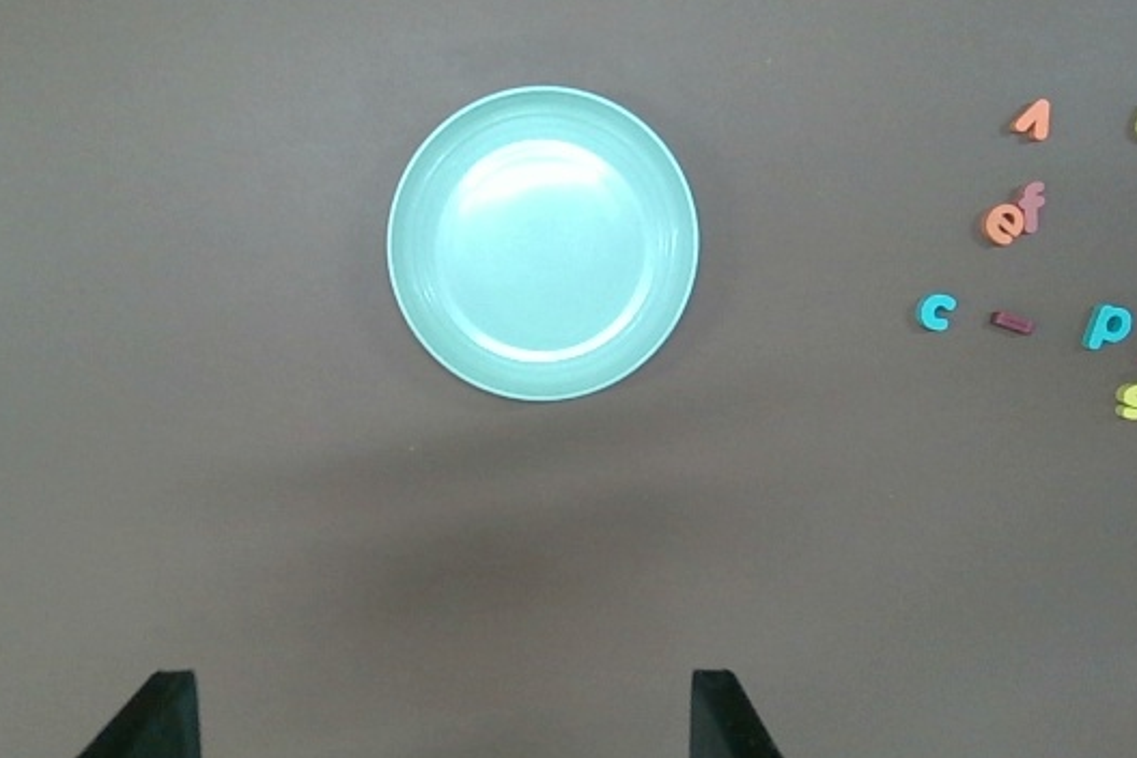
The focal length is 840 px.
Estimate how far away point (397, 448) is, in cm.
57.1
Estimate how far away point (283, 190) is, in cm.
54.3
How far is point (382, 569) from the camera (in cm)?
58.4
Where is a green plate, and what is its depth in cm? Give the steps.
Position in the image: (543, 225)
Edges: (543, 87), (543, 399)
Span in pixels = 399 − 87 = 312 px
True span ≈ 19.7 cm
Distance = focal length × true span ÷ span in pixels = 840 × 19.7 ÷ 312 = 53.0 cm
